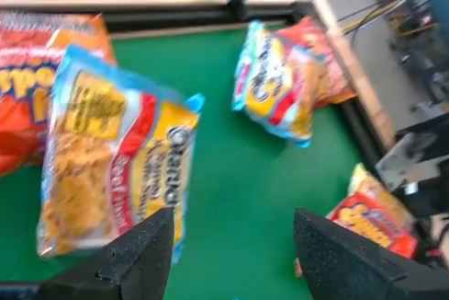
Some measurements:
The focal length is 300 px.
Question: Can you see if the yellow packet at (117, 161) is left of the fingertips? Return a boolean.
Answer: True

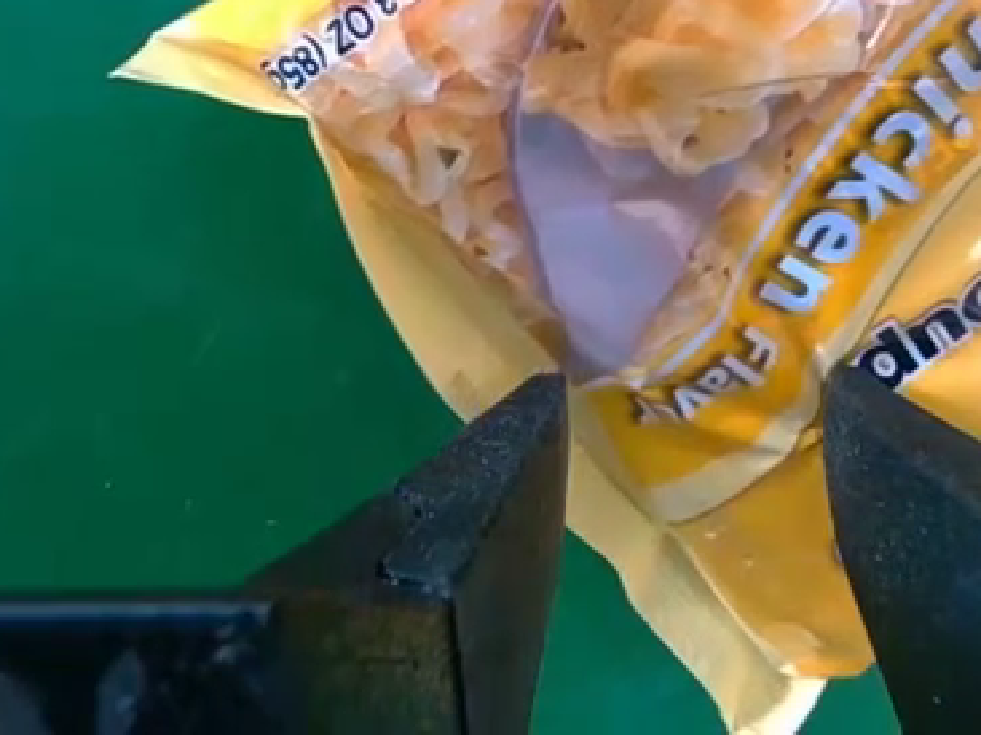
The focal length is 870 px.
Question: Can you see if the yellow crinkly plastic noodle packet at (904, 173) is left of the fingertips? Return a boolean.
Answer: False

